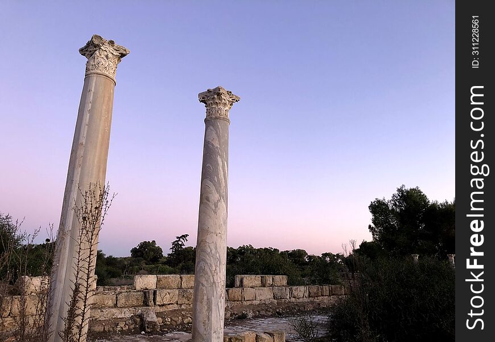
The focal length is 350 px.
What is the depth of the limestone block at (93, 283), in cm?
541.4
